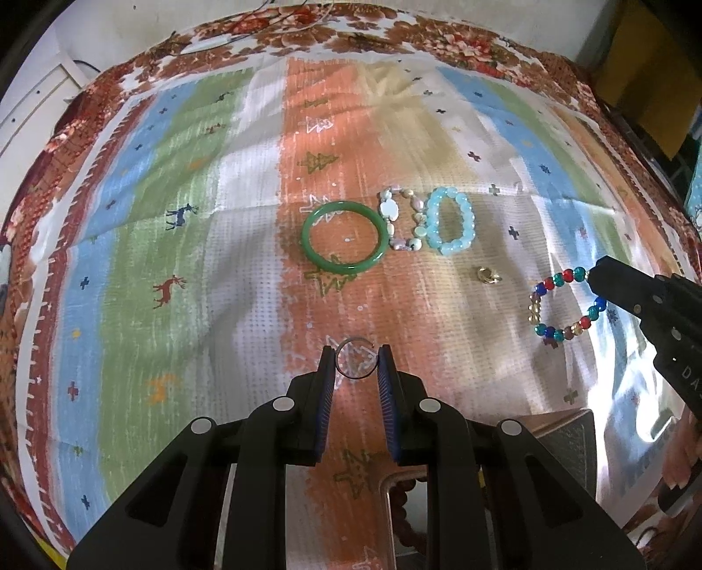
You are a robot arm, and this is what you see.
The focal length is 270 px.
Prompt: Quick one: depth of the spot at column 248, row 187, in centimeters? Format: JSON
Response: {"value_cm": 23.7}

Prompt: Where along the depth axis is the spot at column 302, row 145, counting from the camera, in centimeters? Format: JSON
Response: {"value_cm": 26.8}

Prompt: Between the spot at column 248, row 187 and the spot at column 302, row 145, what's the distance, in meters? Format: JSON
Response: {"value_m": 0.081}

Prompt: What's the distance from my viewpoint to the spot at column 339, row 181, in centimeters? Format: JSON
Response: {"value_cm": 25.0}

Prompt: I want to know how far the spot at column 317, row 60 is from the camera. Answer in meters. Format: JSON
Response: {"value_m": 0.380}

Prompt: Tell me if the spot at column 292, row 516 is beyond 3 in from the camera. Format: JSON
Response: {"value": true}

